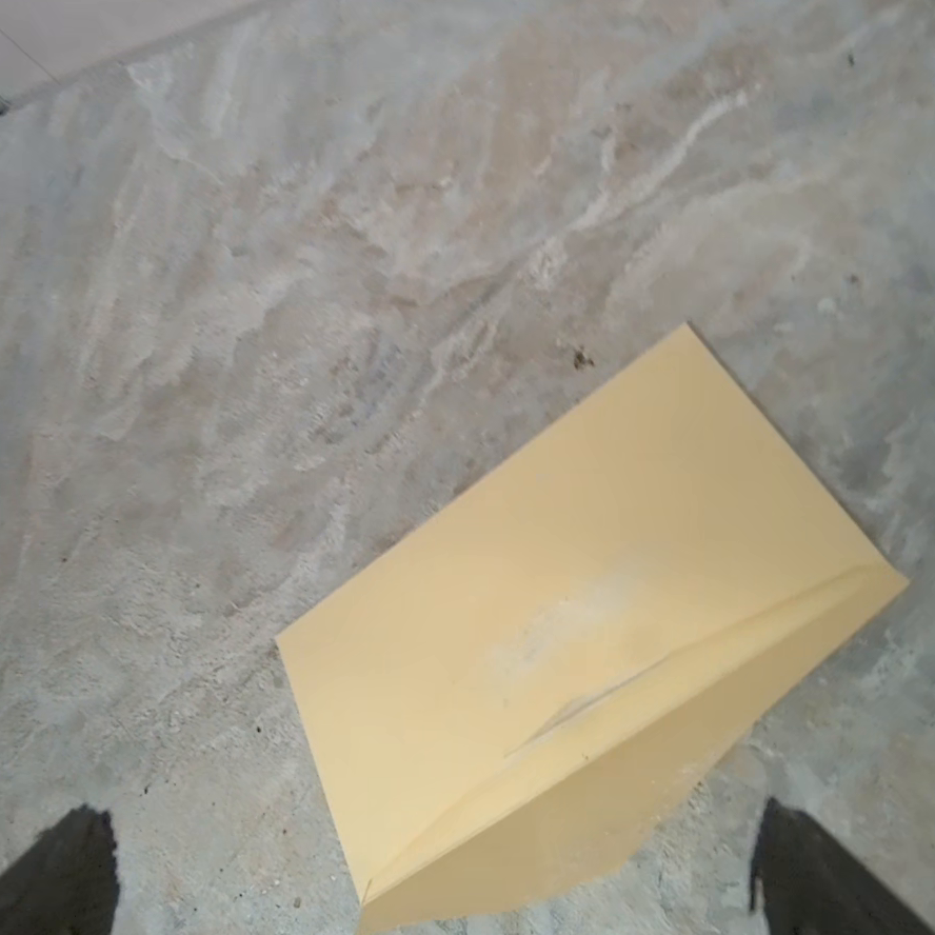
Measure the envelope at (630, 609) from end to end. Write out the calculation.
Physical size ≈ 22.1 cm
Edge pixels: (338, 835), (811, 471)
Size in pixels = √((811 − 338)² + (835 − 471)²) = 597 px
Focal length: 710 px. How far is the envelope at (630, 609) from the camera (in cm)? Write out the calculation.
Depth = focal length × physical size / size in pixels = 710 × 22.1 / 597 = 26.3 cm
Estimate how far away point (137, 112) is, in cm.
54.5
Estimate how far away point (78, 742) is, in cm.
36.7
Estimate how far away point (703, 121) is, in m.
0.31
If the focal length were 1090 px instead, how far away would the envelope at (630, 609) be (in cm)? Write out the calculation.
Depth = focal length × physical size / size in pixels = 1090 × 22.1 / 597 = 40.4 cm
